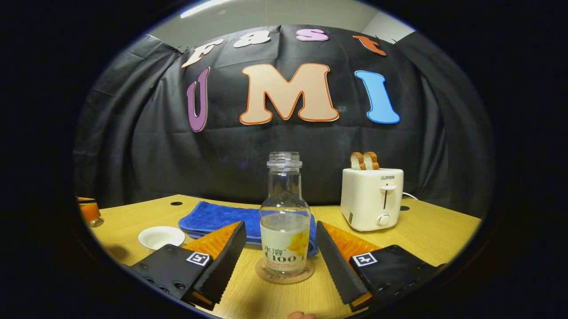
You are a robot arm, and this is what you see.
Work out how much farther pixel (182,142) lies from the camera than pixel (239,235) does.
456 mm.
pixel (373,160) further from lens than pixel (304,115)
No.
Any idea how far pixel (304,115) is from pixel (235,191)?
444 mm.
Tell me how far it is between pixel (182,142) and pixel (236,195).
417 mm.
